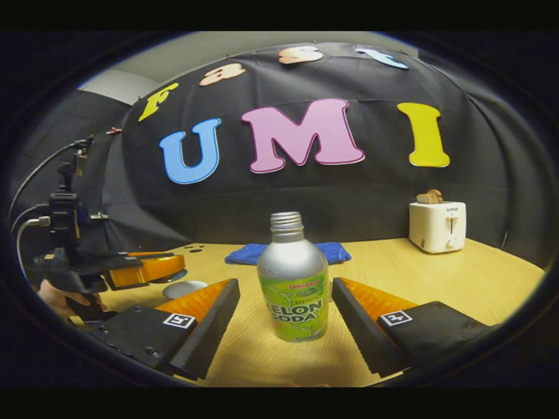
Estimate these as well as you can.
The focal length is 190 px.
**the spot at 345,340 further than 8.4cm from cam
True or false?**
true

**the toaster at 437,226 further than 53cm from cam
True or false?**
false

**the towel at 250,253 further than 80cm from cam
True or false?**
false

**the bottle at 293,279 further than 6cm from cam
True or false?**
true

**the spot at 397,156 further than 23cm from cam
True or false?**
true

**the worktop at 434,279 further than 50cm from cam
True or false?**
false

